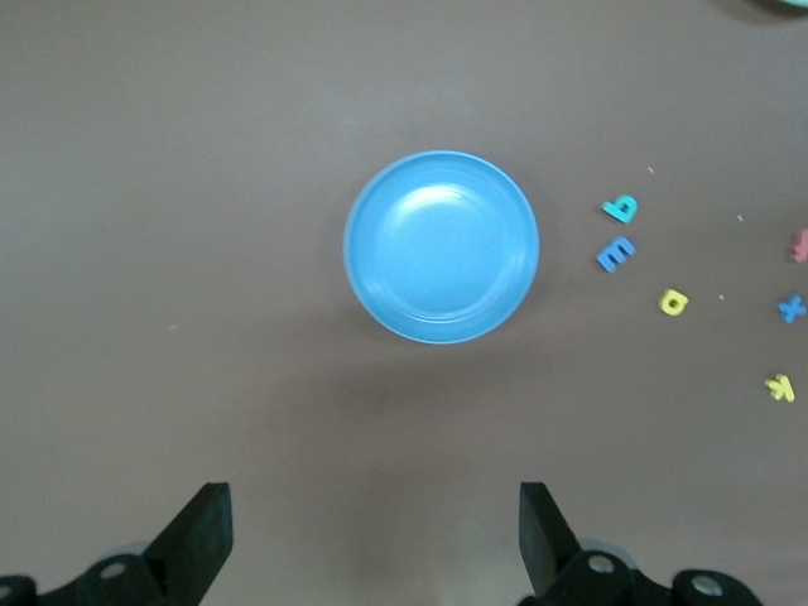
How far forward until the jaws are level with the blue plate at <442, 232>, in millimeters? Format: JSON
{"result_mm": 359}

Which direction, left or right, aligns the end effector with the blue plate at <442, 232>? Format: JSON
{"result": "right"}

